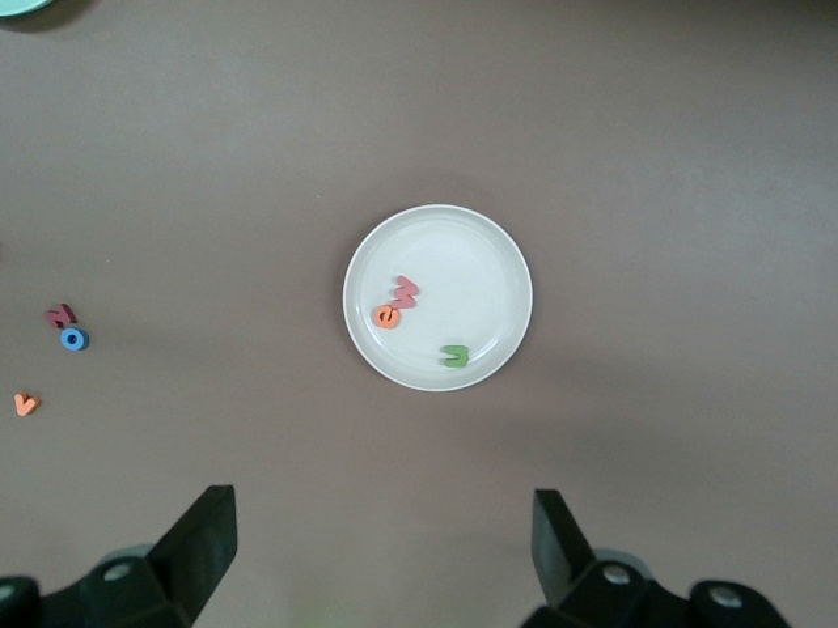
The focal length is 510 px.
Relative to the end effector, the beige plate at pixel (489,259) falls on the right.
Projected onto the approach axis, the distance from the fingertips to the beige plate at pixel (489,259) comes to 0.383 meters.
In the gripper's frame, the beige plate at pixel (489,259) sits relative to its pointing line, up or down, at 0.075 meters up.
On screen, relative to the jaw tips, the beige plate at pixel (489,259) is higher.
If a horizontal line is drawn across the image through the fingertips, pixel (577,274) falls above it.
